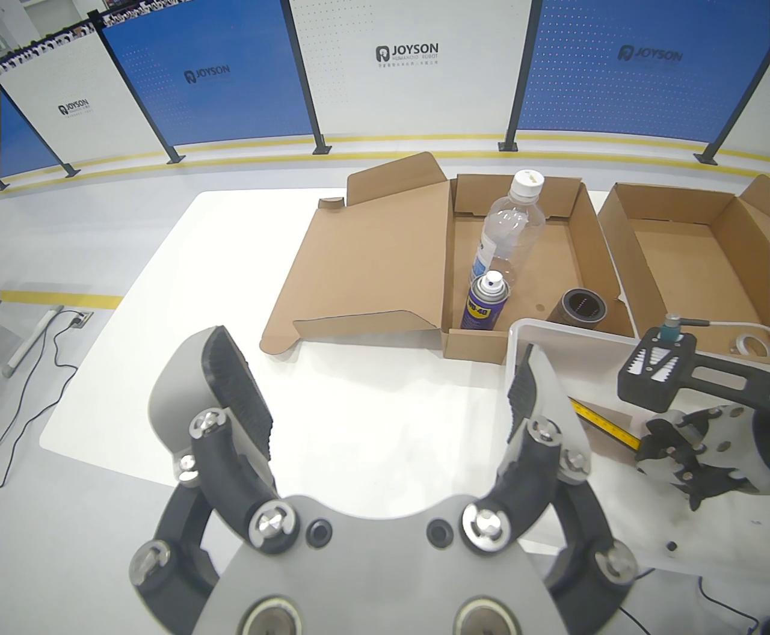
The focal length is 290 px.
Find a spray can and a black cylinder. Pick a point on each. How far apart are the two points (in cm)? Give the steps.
Spray can: at (485, 300), depth ≈ 31.9 cm
Black cylinder: at (580, 305), depth ≈ 34.5 cm
Offset in the image plane ≈ 12.9 cm
Depth offset = 34.5 - 31.9 = 2.6 cm
Distance = sqrt(offset in the image plane^2 + depth offset^2) = sqrt(12.9^2 + 2.6^2) = 13.2 cm
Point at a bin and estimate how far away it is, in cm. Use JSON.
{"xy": [540, 328], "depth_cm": 29.8}
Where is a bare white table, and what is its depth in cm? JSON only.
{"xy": [373, 383], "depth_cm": 38.4}
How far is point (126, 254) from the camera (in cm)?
192.6
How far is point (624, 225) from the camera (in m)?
0.408
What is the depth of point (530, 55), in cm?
165.1
